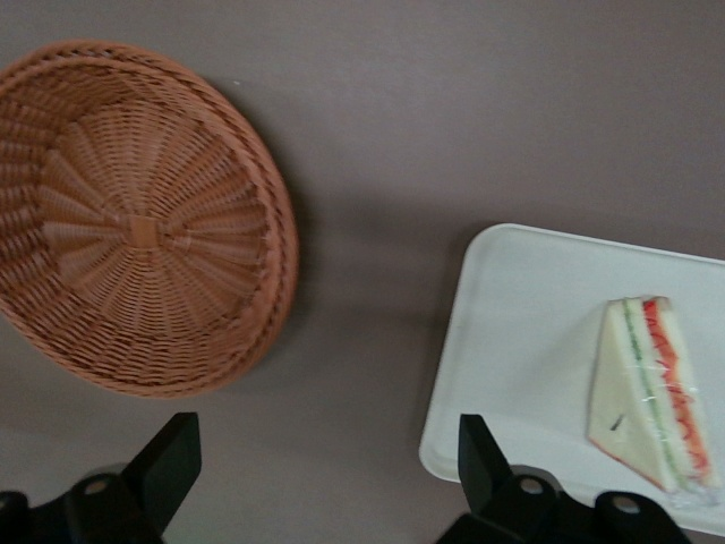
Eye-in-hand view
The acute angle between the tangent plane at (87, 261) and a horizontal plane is 1 degree.
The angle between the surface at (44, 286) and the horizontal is 58 degrees.
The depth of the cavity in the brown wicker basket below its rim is 0.046 metres.
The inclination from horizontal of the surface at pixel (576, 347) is 1 degree.
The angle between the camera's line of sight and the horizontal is 71 degrees.
